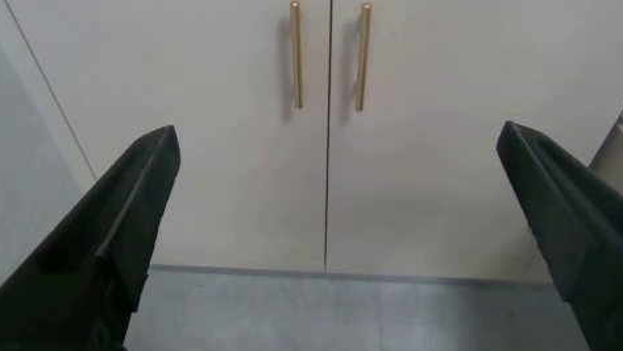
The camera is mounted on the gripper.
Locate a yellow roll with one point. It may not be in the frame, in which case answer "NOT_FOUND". NOT_FOUND
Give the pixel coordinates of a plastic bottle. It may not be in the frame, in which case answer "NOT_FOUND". NOT_FOUND
